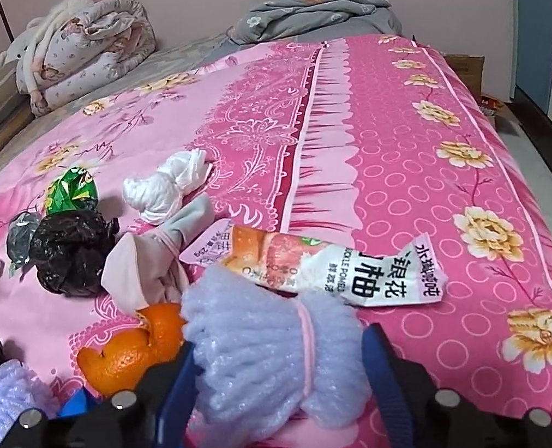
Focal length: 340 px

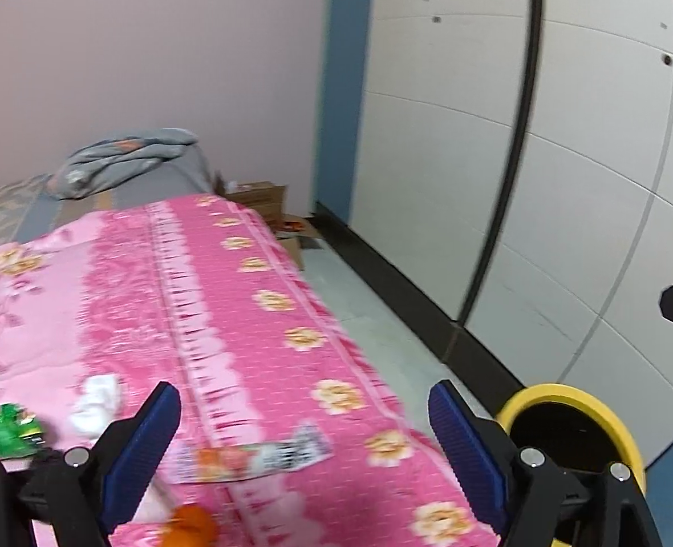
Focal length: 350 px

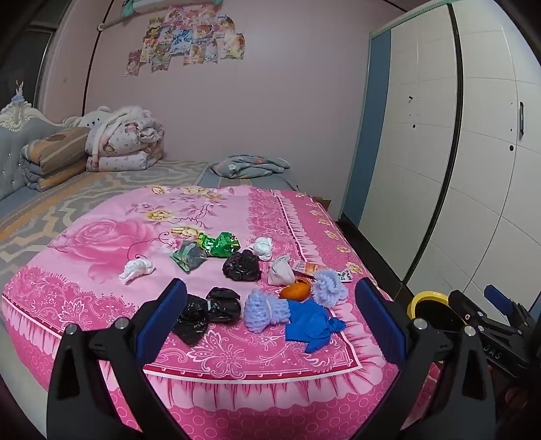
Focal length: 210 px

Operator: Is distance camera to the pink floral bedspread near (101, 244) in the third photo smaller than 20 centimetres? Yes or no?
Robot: no
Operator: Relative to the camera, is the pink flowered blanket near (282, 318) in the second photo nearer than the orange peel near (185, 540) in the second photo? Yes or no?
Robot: no
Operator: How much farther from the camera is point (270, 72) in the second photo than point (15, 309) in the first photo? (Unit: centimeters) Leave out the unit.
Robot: 122.4
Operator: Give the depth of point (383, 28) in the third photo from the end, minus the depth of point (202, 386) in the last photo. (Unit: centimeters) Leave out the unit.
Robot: 61.1
